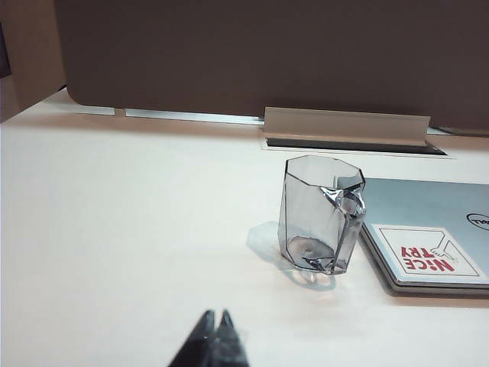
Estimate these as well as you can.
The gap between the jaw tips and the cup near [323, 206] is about 0.23 meters.
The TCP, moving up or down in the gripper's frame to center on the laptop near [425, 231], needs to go 0.17 meters down.
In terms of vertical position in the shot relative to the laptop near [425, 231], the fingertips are further down.
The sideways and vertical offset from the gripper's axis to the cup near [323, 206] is 0.07 meters right and 0.09 meters down.
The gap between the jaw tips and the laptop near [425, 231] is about 0.38 meters.
